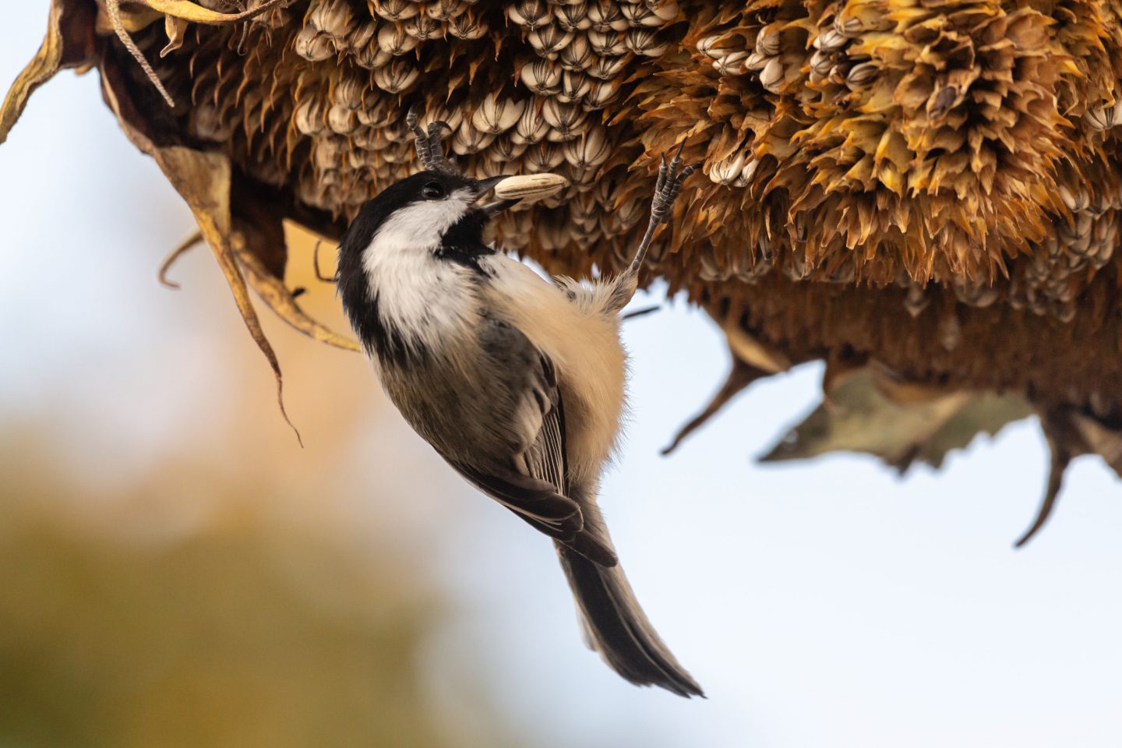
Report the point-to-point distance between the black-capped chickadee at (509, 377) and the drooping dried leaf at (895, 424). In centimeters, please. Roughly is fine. 14 cm
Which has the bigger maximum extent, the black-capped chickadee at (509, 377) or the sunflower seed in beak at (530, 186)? the black-capped chickadee
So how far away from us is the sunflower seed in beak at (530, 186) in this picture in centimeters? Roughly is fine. 37 cm
